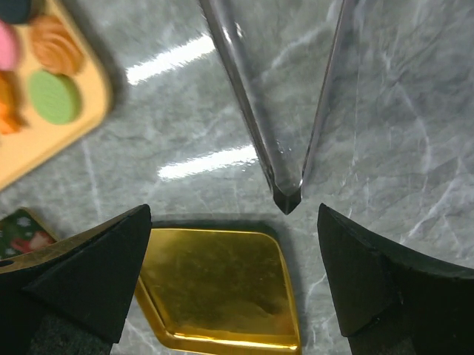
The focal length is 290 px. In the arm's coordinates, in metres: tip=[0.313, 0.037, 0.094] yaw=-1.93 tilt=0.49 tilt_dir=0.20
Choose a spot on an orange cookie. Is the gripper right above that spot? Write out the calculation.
Orange cookie: pixel (60, 55)
Where the gripper would land: (266, 153)
Error right in the image ≈ -0.152 m
Error up in the image ≈ 0.068 m
Image right, in the arm's axes = (cos(yaw), sin(yaw)) = (cos(-1.93), sin(-1.93)) = (-0.352, -0.936)
Image up, in the arm's axes = (-sin(yaw), cos(yaw)) = (0.936, -0.352)
Move = error right * image right + error up * image up = -0.152 * (-0.352, -0.936) + 0.068 * (0.936, -0.352) = (0.117, 0.118) m
Target = tip + move = (0.313, 0.037) + (0.117, 0.118) = (0.430, 0.155) m
Distance to move = sqrt(0.117^2 + 0.118^2) = 0.166 m
Lined up (within 0.02 m)? 0.166 >= 0.02, so no
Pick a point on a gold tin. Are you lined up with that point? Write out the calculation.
Gold tin: pixel (215, 292)
Where the gripper would land: (266, 153)
Error right in the image ≈ -0.050 m
Error up in the image ≈ -0.164 m
Image right, in the arm's axes = (cos(yaw), sin(yaw)) = (cos(-1.93), sin(-1.93)) = (-0.352, -0.936)
Image up, in the arm's axes = (-sin(yaw), cos(yaw)) = (0.936, -0.352)
Move = error right * image right + error up * image up = -0.050 * (-0.352, -0.936) + (-0.164) * (0.936, -0.352) = (-0.136, 0.105) m
Target = tip + move = (0.313, 0.037) + (-0.136, 0.105) = (0.177, 0.142) m
Distance to move = sqrt((-0.136)^2 + 0.105^2) = 0.172 m
Lined up (within 0.02 m)? 0.172 >= 0.02, so no
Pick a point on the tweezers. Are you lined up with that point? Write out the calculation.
Tweezers: pixel (286, 201)
Where the gripper would land: (266, 153)
Error right in the image ≈ 0.018 m
Error up in the image ≈ -0.039 m
Image right, in the arm's axes = (cos(yaw), sin(yaw)) = (cos(-1.93), sin(-1.93)) = (-0.352, -0.936)
Image up, in the arm's axes = (-sin(yaw), cos(yaw)) = (0.936, -0.352)
Move = error right * image right + error up * image up = 0.018 * (-0.352, -0.936) + (-0.039) * (0.936, -0.352) = (-0.043, -0.003) m
Target = tip + move = (0.313, 0.037) + (-0.043, -0.003) = (0.270, 0.034) m
Distance to move = sqrt((-0.043)^2 + (-0.003)^2) = 0.043 m
Lined up (within 0.02 m)? 0.043 >= 0.02, so no
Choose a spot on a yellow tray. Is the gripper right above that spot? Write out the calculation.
Yellow tray: pixel (40, 140)
Where the gripper would land: (266, 153)
Error right in the image ≈ -0.213 m
Error up in the image ≈ -0.007 m, ignoring height (the point only appears above the landing spot because of the viewpoint)
Image right, in the arm's axes = (cos(yaw), sin(yaw)) = (cos(-1.93), sin(-1.93)) = (-0.352, -0.936)
Image up, in the arm's axes = (-sin(yaw), cos(yaw)) = (0.936, -0.352)
Move = error right * image right + error up * image up = -0.213 * (-0.352, -0.936) + (-0.007) * (0.936, -0.352) = (0.068, 0.202) m
Target = tip + move = (0.313, 0.037) + (0.068, 0.202) = (0.381, 0.239) m
Distance to move = sqrt(0.068^2 + 0.202^2) = 0.213 m
Lined up (within 0.02 m)? 0.213 >= 0.02, so no
